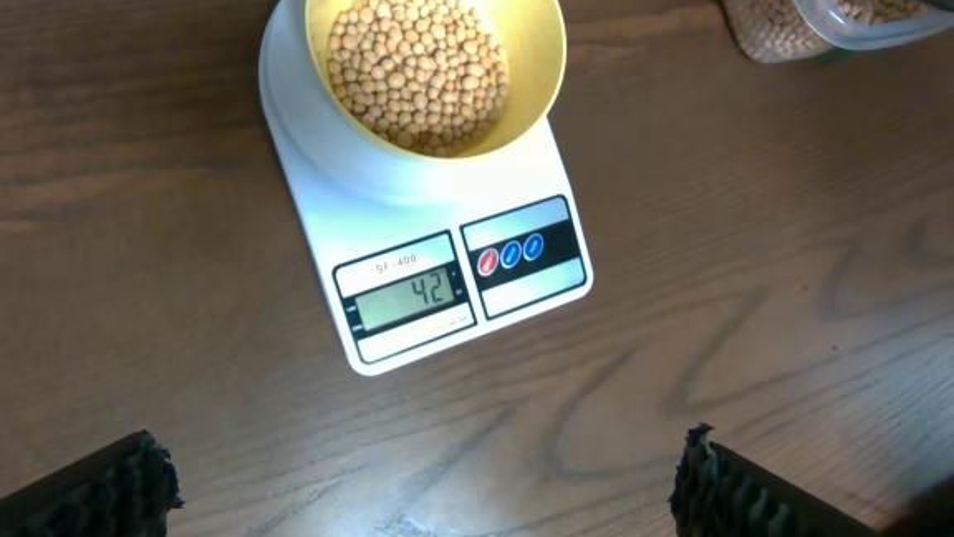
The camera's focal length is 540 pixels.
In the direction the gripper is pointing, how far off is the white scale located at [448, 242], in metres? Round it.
0.20
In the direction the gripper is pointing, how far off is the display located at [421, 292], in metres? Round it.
0.19
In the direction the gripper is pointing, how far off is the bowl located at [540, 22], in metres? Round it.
0.22
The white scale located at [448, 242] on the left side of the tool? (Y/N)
N.
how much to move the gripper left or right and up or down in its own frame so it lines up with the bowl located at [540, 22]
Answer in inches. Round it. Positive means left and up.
[-2, 3]
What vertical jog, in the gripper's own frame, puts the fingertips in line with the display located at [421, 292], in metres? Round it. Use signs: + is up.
-0.06
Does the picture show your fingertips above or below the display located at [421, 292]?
Below.
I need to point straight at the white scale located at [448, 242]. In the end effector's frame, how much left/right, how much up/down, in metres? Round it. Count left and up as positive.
[-0.01, -0.04]
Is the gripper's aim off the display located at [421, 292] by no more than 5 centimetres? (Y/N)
N.
